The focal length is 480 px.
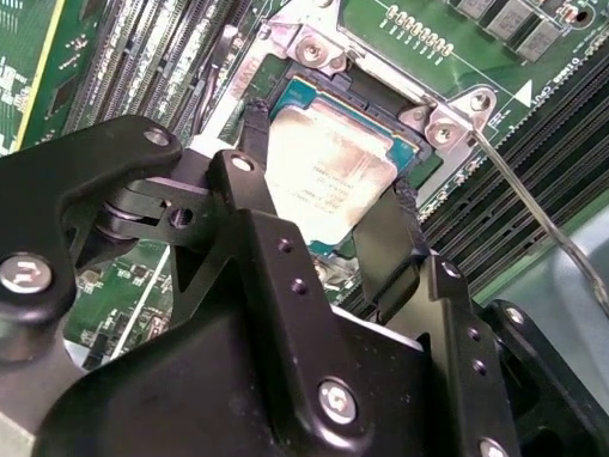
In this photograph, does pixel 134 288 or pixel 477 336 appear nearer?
pixel 477 336

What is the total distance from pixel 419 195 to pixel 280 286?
0.324 feet

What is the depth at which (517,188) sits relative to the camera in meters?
0.119

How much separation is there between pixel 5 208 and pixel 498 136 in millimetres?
134

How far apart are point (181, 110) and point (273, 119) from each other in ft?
0.096

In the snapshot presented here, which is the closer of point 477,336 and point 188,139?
point 477,336

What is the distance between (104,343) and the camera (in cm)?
22.0

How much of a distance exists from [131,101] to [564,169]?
137mm

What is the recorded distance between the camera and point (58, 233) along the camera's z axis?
6.8cm

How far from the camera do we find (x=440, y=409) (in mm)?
78

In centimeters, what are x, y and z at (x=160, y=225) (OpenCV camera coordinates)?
(-3.2, -0.1, 10.4)

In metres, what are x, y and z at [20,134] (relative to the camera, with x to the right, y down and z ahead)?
(-0.072, -0.024, 0.115)

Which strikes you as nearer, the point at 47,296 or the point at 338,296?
the point at 47,296

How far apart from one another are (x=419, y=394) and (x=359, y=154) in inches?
3.08

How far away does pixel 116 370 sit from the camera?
0.198ft

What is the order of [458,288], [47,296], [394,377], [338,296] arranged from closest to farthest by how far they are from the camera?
[47,296] < [394,377] < [458,288] < [338,296]

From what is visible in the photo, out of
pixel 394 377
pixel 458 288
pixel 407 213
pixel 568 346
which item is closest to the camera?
pixel 394 377

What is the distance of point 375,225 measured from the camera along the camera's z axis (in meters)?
0.148

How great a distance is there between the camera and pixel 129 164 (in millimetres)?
90

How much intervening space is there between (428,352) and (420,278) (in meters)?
0.027

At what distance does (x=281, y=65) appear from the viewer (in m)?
0.135

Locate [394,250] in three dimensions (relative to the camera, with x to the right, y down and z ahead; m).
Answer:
(0.024, 0.006, 0.131)

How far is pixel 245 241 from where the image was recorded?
8.2 centimetres
